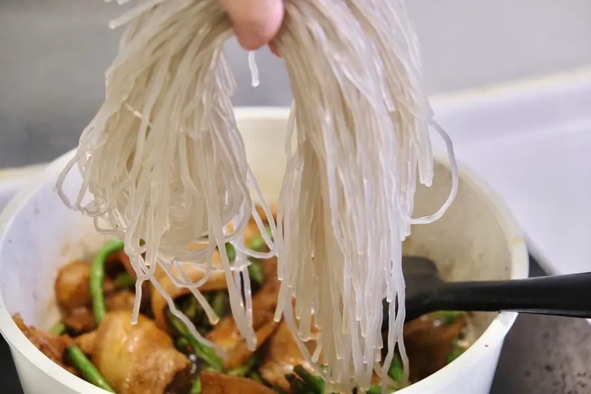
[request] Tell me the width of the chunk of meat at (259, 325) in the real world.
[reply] 21 mm
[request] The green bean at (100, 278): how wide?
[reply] 7 mm
